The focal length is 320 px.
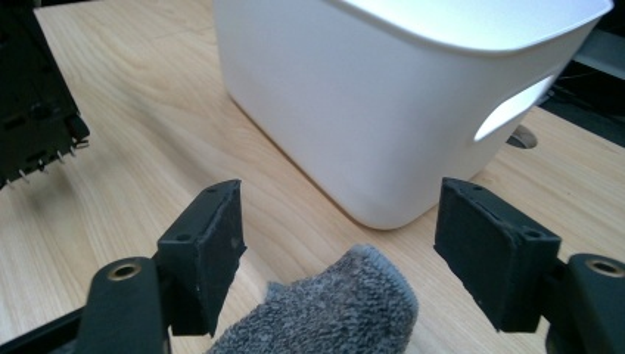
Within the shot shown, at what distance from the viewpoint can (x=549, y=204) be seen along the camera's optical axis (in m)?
0.283

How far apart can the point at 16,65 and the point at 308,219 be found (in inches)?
7.51

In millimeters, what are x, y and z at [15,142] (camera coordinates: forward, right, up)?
(182, -169, 20)

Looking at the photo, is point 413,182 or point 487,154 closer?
point 413,182

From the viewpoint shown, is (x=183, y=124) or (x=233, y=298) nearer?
(x=233, y=298)

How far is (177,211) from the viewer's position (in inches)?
9.20

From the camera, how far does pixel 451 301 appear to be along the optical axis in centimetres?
21.1

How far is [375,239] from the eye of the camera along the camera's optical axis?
0.236m

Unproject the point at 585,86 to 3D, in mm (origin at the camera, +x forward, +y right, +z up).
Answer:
(1674, 1442, 476)

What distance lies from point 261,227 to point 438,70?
0.155m

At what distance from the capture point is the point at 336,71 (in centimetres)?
18.4

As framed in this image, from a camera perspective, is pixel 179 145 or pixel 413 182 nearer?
pixel 413 182

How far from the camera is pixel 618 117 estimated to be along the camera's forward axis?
164.2 centimetres

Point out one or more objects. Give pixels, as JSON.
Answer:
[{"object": "cloth", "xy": [332, 310]}]

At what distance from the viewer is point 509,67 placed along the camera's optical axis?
145 mm

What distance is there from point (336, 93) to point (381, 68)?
0.128ft

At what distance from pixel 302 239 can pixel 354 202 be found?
45 millimetres

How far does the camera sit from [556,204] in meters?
0.284
